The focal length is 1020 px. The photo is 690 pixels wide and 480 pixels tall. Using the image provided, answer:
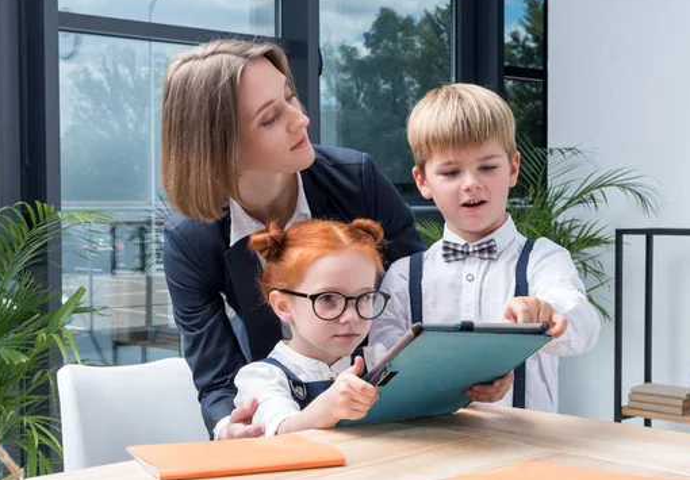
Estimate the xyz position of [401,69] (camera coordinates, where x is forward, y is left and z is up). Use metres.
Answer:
(4.08, -0.22, 0.68)

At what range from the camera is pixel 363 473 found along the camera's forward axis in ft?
3.66

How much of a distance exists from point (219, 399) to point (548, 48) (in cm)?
295

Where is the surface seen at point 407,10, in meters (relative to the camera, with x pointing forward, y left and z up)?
(4.13, -0.25, 0.93)

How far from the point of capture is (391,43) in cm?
403

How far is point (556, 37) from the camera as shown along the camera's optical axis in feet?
13.9

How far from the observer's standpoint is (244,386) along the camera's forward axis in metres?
1.59

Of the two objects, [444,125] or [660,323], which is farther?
[660,323]

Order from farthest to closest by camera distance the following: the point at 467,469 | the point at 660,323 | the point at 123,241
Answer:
1. the point at 660,323
2. the point at 123,241
3. the point at 467,469

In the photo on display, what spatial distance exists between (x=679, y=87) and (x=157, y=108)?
1.92 m

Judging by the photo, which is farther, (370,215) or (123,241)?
(123,241)

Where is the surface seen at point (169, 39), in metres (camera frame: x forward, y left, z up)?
(3.32, 0.57, 0.65)

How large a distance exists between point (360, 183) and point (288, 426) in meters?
0.67

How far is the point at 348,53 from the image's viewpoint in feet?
12.8

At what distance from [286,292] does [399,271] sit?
35 centimetres

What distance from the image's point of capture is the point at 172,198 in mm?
1766

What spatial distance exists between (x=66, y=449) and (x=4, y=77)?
1683 millimetres

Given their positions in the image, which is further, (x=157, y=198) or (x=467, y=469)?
(x=157, y=198)

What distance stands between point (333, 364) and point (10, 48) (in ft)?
6.00

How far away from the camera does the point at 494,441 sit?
1.30 meters

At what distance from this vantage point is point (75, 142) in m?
3.15

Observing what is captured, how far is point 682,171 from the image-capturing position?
3778mm

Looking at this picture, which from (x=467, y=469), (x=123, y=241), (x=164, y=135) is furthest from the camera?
(x=123, y=241)
